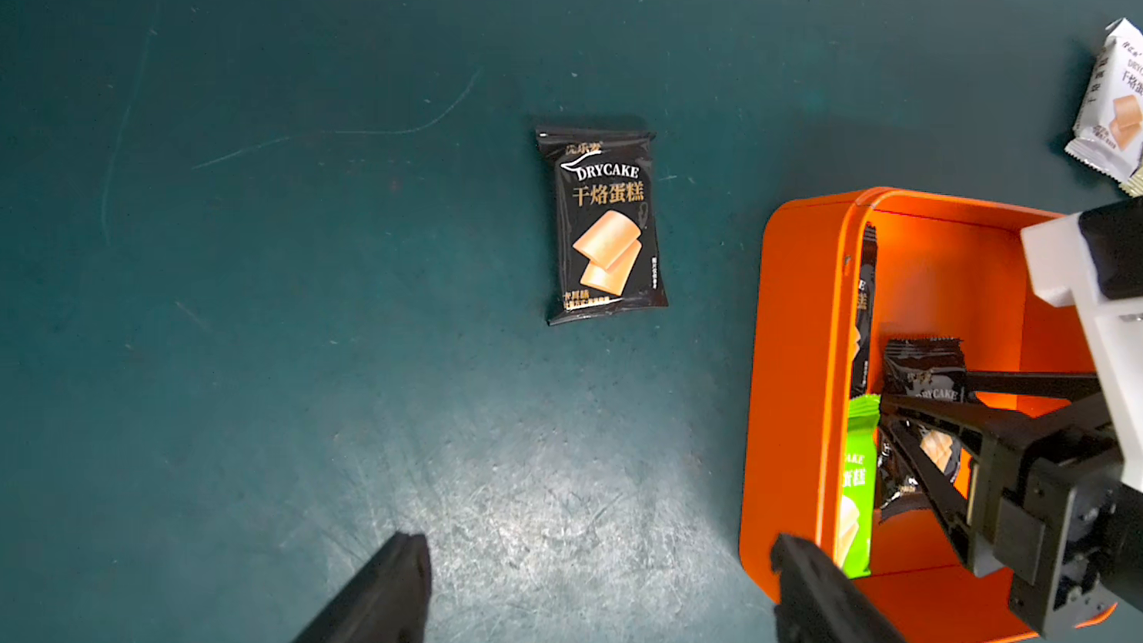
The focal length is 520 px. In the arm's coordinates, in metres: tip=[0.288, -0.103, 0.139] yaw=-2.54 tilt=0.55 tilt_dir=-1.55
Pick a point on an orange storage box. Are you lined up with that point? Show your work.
Orange storage box: at (792, 348)
Where the gripper would land: (507, 403)
Error right in the picture ≈ 0.118 m
Error up in the picture ≈ 0.021 m
Picture right, in the arm's axes = (cos(yaw), sin(yaw)) = (cos(-2.54), sin(-2.54)) = (-0.824, -0.566)
Picture up, in the arm's axes = (-sin(yaw), cos(yaw)) = (0.566, -0.824)
Move = error right × picture right + error up × picture up = 0.118 × (-0.824, -0.566) + 0.021 × (0.566, -0.824) = (-0.085, -0.084) m
New position = tip + move = (0.288, -0.103) + (-0.085, -0.084) = (0.203, -0.187) m
Length of the move = √((-0.085)² + (-0.084)²) = 0.120 m
Lined up (within 0.02 m)? 0.120 ≥ 0.02, so no
